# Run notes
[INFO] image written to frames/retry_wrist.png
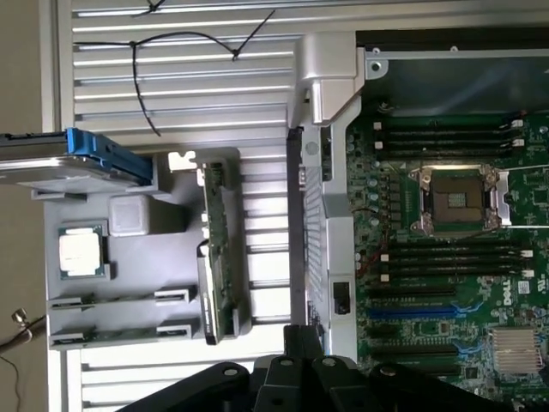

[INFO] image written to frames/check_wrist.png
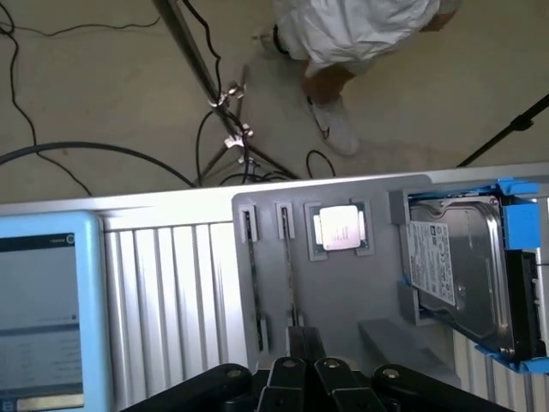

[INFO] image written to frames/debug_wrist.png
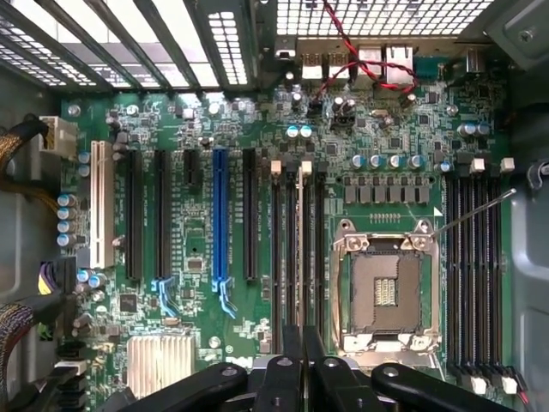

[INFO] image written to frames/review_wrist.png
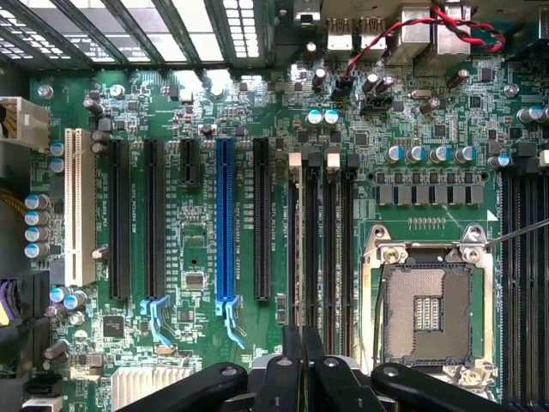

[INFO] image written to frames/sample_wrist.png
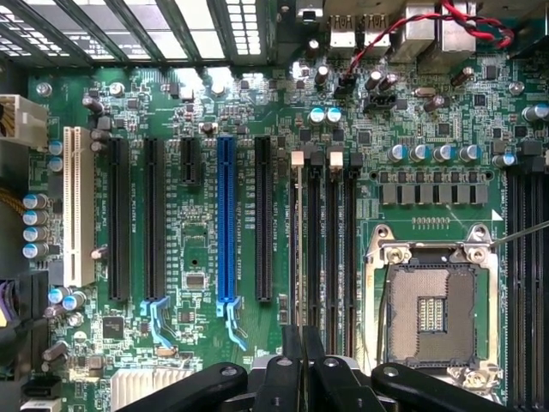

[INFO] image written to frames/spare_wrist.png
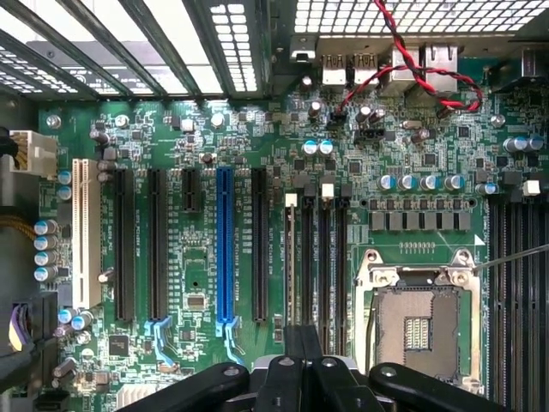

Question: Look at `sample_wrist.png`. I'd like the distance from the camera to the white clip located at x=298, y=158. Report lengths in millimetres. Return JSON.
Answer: {"estimate_mm": 174}

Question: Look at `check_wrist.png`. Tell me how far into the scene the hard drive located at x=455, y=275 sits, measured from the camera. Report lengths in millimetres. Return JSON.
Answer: {"estimate_mm": 245}

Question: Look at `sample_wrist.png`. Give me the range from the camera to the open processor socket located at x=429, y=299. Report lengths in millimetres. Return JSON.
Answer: {"estimate_mm": 191}

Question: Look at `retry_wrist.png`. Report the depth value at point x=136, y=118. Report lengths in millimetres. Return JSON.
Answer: {"estimate_mm": 383}

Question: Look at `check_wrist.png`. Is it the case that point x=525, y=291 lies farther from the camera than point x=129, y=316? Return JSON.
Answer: {"estimate": false}

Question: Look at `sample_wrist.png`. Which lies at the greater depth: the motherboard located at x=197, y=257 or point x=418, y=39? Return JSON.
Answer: {"estimate": "motherboard located at x=197, y=257"}

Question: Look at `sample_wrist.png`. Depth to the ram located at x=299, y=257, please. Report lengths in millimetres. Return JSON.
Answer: {"estimate_mm": 187}

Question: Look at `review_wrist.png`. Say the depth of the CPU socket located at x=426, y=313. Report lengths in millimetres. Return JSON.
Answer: {"estimate_mm": 193}

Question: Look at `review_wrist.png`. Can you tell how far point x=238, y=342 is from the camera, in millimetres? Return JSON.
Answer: {"estimate_mm": 181}

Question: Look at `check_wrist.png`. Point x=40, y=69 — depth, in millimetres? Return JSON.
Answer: {"estimate_mm": 1186}

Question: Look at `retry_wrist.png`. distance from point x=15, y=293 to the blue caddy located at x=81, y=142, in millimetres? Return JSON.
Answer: {"estimate_mm": 1314}

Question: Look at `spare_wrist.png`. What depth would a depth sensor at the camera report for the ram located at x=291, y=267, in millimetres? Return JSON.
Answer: {"estimate_mm": 203}

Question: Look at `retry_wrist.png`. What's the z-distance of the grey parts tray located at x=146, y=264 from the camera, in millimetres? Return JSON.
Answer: {"estimate_mm": 368}

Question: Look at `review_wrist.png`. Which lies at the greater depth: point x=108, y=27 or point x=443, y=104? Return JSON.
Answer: {"estimate": "point x=443, y=104"}

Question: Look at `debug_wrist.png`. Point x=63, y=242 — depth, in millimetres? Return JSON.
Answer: {"estimate_mm": 229}

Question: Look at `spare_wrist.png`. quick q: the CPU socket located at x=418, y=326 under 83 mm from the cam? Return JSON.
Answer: {"estimate": false}

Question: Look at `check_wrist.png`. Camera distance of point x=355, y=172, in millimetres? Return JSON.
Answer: {"estimate_mm": 1199}

